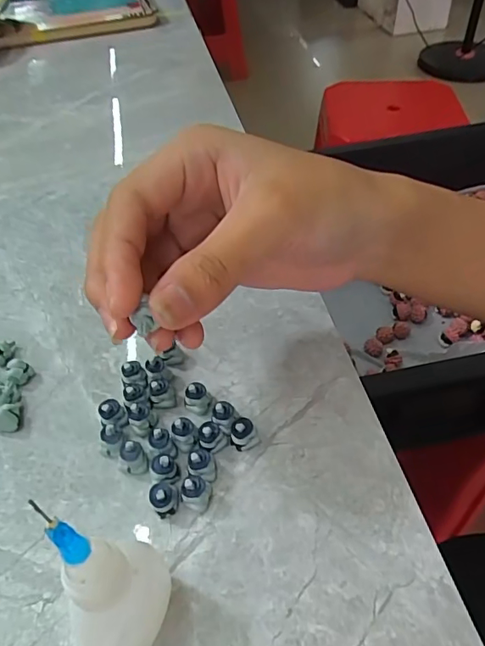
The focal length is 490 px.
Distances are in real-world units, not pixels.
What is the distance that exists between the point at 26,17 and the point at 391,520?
75.0 cm

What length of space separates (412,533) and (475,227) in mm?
138

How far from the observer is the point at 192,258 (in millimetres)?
164

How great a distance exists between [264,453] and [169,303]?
0.291 ft

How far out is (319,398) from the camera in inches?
8.97

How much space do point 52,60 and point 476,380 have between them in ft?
1.749

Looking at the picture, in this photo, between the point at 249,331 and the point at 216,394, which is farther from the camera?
the point at 249,331

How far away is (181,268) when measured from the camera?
164 mm

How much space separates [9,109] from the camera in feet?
1.485

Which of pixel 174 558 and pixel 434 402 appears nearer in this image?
pixel 174 558

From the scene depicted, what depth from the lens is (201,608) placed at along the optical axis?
0.562 feet

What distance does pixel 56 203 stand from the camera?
349 mm

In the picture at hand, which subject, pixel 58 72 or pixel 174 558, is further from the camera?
pixel 58 72

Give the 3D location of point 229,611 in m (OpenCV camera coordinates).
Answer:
(-0.005, 0.101, 0.170)

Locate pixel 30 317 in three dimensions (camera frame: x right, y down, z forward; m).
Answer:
(-0.118, -0.003, 0.271)

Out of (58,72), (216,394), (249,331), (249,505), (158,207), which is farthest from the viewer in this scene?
(58,72)

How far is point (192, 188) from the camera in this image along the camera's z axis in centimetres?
18.0

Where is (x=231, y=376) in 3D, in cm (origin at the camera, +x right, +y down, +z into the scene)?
(-0.5, 2.6, 23.9)

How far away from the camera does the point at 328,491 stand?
19.8 centimetres

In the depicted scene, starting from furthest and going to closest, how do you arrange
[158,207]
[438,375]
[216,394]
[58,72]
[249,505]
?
[58,72] → [438,375] → [216,394] → [249,505] → [158,207]

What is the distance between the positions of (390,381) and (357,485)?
0.208 meters

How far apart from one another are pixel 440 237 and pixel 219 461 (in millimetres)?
139

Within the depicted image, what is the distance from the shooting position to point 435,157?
70.0 centimetres
